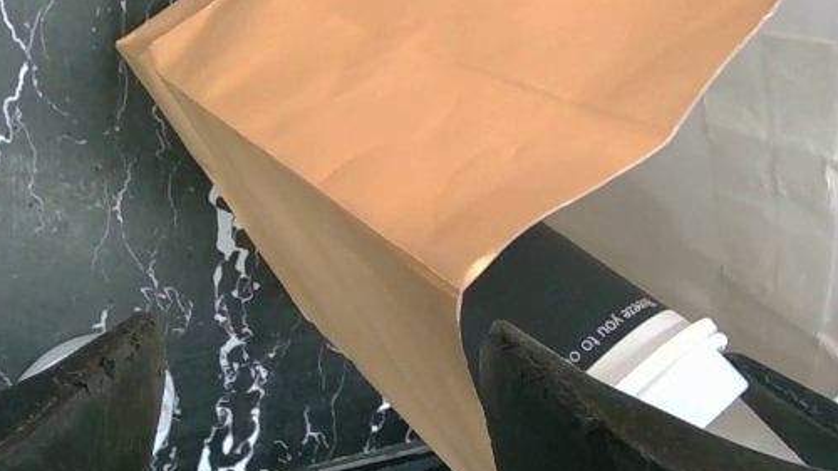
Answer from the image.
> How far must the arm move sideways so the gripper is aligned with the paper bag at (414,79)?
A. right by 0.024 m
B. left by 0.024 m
A
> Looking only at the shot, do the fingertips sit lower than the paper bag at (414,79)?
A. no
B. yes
B
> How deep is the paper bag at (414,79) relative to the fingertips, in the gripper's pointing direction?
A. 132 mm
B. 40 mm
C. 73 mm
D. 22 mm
C
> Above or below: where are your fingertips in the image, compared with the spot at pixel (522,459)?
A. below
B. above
B
